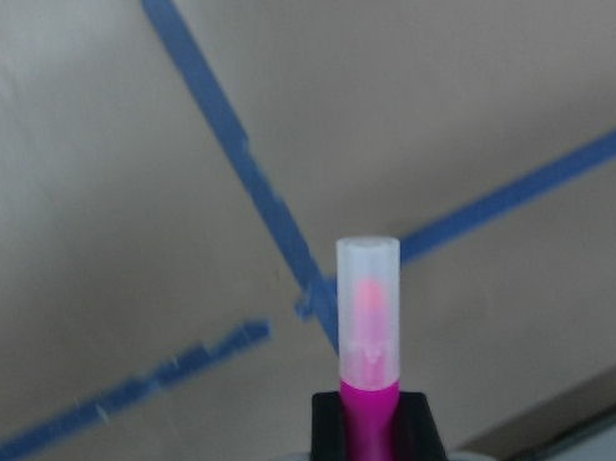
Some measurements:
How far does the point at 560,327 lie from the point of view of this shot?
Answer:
0.226 meters
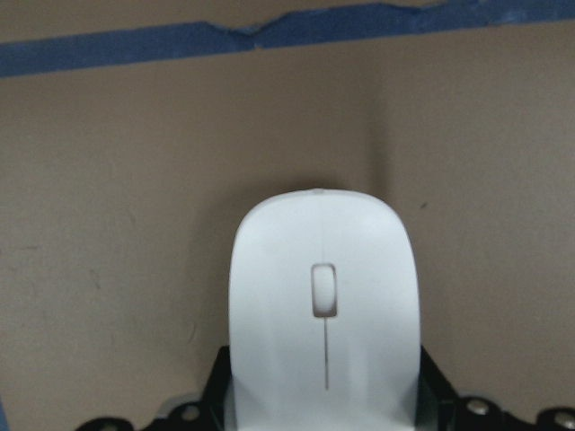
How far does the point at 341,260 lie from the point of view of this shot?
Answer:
0.128 meters
